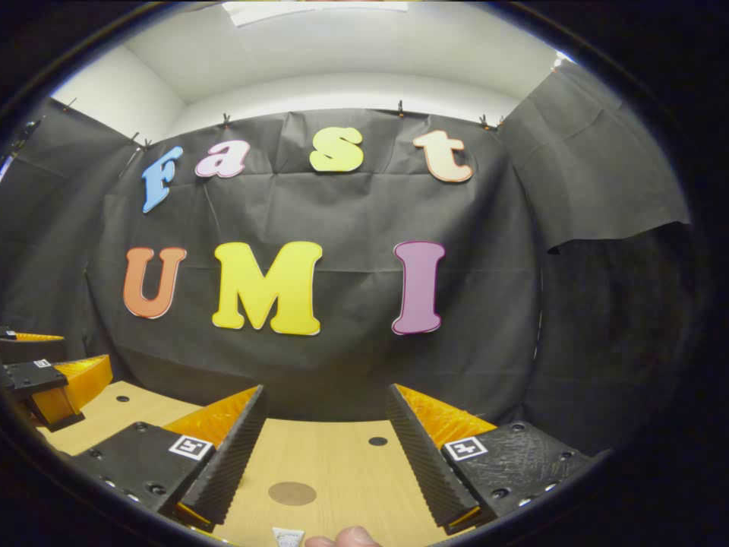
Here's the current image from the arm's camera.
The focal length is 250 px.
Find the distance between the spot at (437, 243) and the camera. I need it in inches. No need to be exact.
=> 27 inches
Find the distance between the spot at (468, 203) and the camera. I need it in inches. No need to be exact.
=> 28 inches
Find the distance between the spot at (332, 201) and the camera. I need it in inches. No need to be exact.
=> 27 inches
